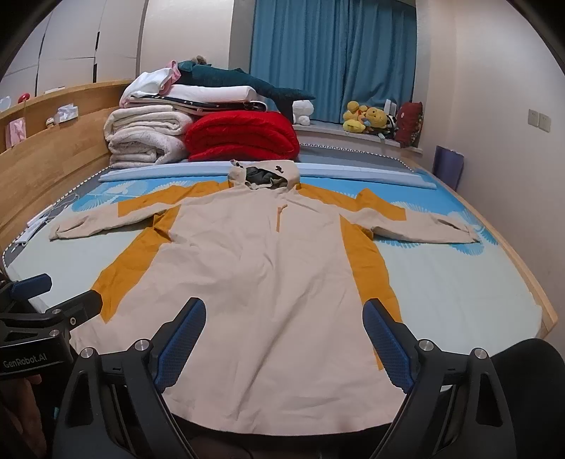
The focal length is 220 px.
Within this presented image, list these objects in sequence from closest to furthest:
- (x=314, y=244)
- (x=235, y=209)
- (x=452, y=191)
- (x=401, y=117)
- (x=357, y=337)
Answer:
1. (x=357, y=337)
2. (x=314, y=244)
3. (x=235, y=209)
4. (x=452, y=191)
5. (x=401, y=117)

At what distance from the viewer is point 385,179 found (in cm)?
91.9

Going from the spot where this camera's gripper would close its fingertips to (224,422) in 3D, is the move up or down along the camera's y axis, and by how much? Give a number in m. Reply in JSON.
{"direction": "down", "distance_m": 0.181}

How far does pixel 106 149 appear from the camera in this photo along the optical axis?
2.999 feet

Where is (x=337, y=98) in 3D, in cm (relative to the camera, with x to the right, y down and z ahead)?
(50.7, -132.6, 170.3)

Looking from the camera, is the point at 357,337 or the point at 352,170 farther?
the point at 352,170

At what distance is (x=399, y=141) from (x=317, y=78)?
1000 millimetres

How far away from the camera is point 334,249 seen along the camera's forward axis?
1.547 ft

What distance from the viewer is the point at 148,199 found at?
62.5 cm

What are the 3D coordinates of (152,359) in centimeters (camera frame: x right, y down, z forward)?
(-5.0, 4.6, 6.3)

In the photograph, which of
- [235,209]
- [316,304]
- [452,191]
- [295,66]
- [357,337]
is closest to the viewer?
[357,337]

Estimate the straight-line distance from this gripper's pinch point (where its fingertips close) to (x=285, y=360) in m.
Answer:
0.186

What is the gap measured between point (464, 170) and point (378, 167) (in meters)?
0.692

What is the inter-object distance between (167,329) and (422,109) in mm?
1729

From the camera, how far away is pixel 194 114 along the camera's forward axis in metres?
0.948

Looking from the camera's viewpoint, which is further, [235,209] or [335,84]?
[335,84]

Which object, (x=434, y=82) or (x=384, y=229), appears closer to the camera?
(x=384, y=229)

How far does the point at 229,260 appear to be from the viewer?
1.351ft

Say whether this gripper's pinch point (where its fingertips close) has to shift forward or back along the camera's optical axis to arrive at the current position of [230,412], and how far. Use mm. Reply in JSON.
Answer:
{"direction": "forward", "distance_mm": 67}

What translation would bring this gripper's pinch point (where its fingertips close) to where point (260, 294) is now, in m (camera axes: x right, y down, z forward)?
(-0.038, 0.053, 0.215)

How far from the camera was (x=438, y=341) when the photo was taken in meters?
0.283

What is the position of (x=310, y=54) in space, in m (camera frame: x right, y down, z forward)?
(0.256, -1.733, 1.481)

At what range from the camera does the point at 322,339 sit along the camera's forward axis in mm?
293

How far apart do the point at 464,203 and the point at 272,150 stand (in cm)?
95.2

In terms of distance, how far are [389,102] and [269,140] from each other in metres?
1.349

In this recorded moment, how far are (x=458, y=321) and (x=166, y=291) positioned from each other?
0.565m

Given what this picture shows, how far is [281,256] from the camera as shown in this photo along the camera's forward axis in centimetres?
43.6
